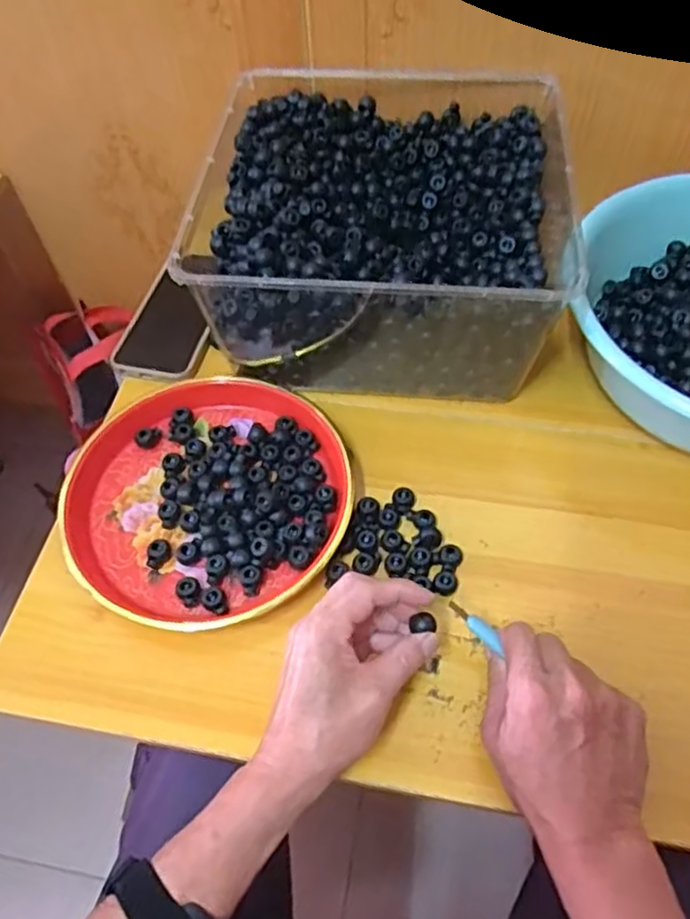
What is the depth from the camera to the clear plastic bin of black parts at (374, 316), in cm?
61.0
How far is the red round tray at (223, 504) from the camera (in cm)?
54.0
